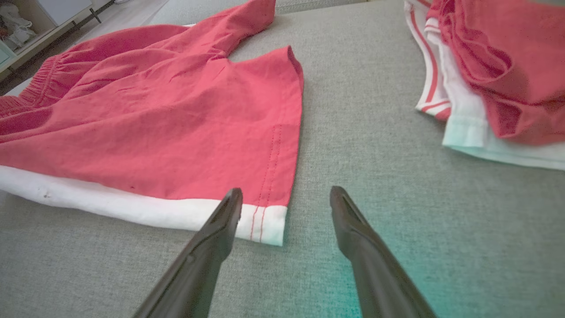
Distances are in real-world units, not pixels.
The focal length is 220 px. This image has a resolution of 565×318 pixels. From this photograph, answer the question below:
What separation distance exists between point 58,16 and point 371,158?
2950mm

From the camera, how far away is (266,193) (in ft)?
0.433

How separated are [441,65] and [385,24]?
0.119m

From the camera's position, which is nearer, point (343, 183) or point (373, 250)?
point (373, 250)

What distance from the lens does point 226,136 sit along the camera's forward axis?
159 mm

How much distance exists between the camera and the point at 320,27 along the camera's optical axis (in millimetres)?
247

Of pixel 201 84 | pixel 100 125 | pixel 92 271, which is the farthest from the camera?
pixel 201 84

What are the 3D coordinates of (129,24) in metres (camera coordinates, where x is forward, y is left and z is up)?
(1.851, 1.355, 1.349)

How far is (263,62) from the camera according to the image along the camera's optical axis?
18.2 centimetres

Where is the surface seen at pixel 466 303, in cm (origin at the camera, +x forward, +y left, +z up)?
(9.4, -8.3, -5.7)

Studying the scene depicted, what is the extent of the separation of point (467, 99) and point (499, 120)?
2.0 cm

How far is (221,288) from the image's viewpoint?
0.117 m

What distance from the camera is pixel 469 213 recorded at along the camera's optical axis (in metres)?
0.111

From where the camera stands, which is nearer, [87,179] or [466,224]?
[466,224]

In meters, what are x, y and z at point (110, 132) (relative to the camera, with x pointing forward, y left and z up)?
(0.159, 0.128, 0.033)

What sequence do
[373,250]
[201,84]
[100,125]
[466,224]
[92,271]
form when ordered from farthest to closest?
1. [201,84]
2. [100,125]
3. [92,271]
4. [466,224]
5. [373,250]

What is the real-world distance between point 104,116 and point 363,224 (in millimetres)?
225

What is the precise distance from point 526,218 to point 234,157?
167mm

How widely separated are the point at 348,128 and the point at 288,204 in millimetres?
69

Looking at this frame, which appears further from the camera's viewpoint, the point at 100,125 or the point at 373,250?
the point at 100,125

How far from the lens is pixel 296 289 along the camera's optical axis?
0.359 feet

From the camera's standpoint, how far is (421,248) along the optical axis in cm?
10.8

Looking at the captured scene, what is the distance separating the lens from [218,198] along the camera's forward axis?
136mm
